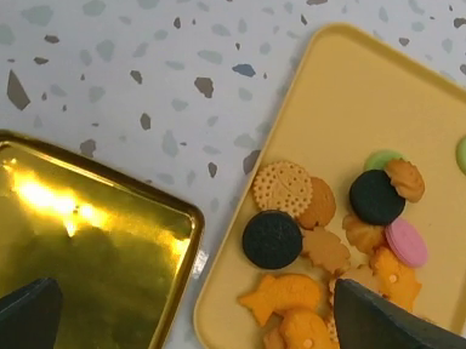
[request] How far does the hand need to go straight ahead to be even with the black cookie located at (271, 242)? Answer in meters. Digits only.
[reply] 0.141
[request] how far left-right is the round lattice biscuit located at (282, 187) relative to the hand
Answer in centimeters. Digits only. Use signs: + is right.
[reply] +5.7
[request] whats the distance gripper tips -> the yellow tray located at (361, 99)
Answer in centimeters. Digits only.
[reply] 32.7
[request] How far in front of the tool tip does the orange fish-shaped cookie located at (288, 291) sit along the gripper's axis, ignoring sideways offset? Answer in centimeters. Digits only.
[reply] 11.3
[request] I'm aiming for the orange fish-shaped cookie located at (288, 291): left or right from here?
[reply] right
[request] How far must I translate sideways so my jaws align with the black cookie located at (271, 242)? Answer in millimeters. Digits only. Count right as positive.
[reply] +47
